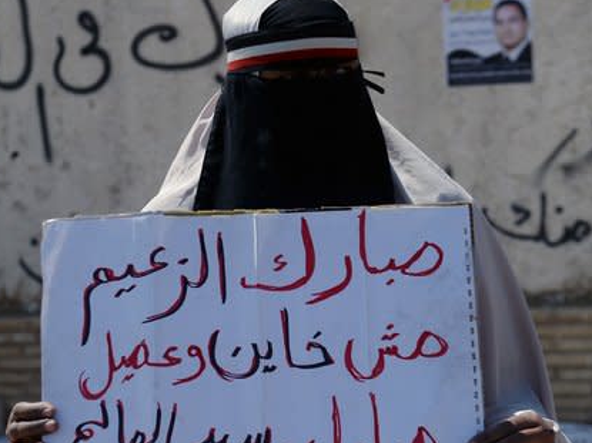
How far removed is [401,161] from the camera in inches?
98.4

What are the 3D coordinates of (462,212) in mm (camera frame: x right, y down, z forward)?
(242, -12, 2263)

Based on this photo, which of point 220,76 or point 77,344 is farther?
point 220,76

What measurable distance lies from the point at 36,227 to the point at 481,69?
235 cm

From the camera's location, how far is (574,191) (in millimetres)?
7183

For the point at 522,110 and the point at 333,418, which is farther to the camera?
the point at 522,110

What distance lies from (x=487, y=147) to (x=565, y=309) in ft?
2.74

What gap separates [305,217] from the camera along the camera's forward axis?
89.2 inches

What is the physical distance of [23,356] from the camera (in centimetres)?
777

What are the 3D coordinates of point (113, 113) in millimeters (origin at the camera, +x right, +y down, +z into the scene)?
(-896, -531, 7707)

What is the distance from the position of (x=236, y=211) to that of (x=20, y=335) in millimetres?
5644

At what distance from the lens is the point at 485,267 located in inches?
94.3

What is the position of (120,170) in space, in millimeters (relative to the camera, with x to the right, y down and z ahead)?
(-862, -252, 7711)

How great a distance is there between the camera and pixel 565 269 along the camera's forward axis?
7.20 meters

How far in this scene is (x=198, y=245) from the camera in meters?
2.29

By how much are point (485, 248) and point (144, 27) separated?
542cm

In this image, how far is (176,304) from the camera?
229cm

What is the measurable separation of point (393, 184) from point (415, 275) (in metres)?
0.25

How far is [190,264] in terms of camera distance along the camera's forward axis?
2290 millimetres

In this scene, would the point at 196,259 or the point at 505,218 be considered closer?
the point at 196,259

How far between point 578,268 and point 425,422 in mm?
5093
